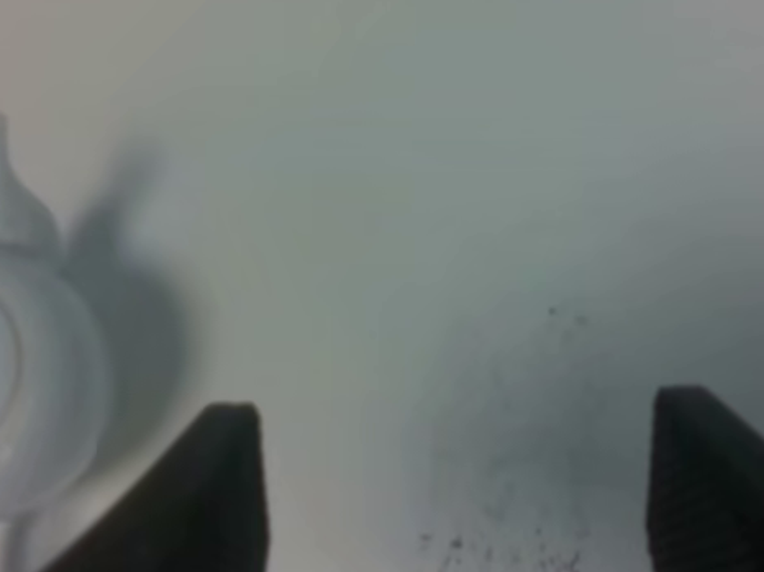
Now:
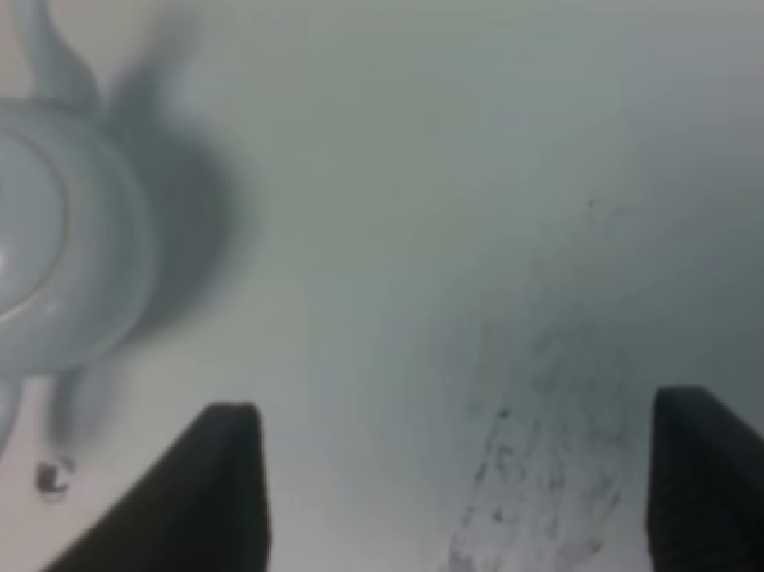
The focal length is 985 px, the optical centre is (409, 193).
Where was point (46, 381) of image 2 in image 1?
[0, 526]
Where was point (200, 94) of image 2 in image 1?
[157, 230]
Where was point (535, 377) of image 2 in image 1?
[489, 504]
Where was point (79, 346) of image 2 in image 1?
[32, 491]
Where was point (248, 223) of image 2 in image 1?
[203, 357]
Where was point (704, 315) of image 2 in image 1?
[651, 436]
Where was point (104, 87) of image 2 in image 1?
[64, 227]
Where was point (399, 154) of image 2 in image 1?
[351, 284]
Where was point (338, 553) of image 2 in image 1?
out of view
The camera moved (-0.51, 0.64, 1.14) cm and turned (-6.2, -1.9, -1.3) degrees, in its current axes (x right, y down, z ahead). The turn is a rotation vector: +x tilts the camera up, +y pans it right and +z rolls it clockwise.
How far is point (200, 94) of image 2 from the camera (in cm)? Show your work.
Match in image 1: (157, 230)
Lens distortion: small
With the camera's turn undone = (157, 230) rotated by (6.2, 1.9, 1.3) degrees = (191, 118)
Disparity in y = 118 - 94 = 24 px
Pixels from centre = 118 - 193 = -75 px
Depth = (focal length × move down - pixels from centre × move ahead) / disparity = (985 × 0.64 - (-75) × 1.14) / 24 = (630.4 - (-85.5)) / 24 = 715.9 / 24 = 29.8 cm
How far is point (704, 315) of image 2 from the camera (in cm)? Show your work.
Match in image 1: (651, 436)
Lens distortion: small
With the camera's turn undone = (651, 436) rotated by (6.2, 1.9, 1.3) degrees = (676, 333)
Disparity in x = 676 - 704 = -28 px
Pixels from centre = 676 - 409 = 267 px
Depth = (focal length × move right - pixels from centre × move ahead) / disparity = (985 × (-0.51) - 267 × 1.14) / (-28) = (-502.35 - 304.38) / (-28) = -806.73 / (-28) = 28.8 cm
